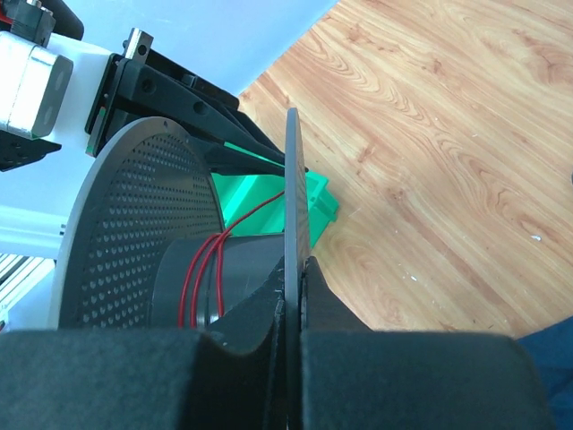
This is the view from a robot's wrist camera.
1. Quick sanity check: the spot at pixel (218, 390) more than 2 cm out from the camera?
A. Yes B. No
A
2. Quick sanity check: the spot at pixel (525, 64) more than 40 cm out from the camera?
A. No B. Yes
B
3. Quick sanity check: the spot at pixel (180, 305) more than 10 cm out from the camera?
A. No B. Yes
B
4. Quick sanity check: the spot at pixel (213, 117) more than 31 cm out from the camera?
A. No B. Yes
A
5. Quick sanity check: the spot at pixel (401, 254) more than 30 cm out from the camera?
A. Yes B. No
A
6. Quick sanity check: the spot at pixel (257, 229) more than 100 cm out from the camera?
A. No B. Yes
A
